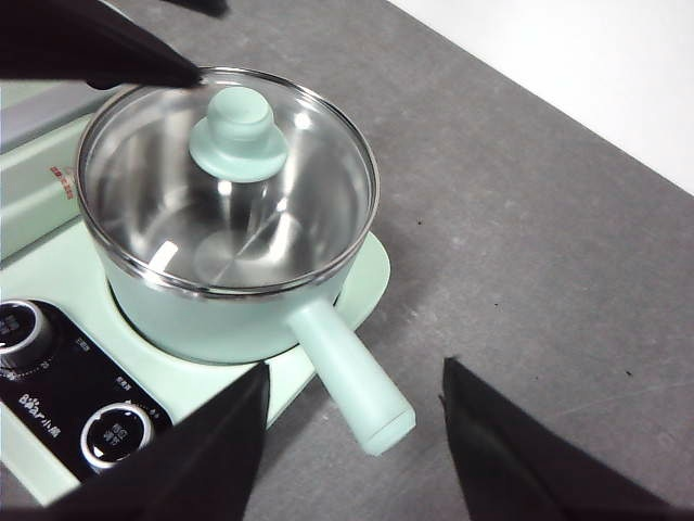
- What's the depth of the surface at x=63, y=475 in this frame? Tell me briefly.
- The distance between the lens and the surface at x=63, y=475 is 24.7 centimetres.
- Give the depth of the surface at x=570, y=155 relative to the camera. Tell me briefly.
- The range from the camera to the surface at x=570, y=155 is 58.6 centimetres.
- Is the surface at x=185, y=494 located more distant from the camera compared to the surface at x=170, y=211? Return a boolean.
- false
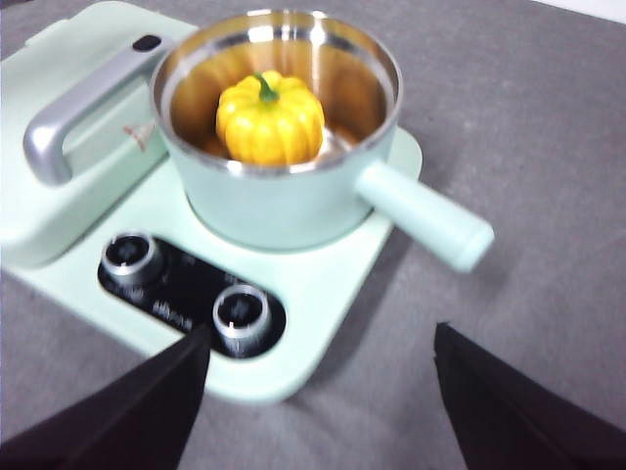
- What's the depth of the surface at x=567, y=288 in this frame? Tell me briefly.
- The distance between the lens and the surface at x=567, y=288 is 35.7 centimetres.
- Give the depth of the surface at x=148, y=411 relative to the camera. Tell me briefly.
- The range from the camera to the surface at x=148, y=411 is 8.7 centimetres.
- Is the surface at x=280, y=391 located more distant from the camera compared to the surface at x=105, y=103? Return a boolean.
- false
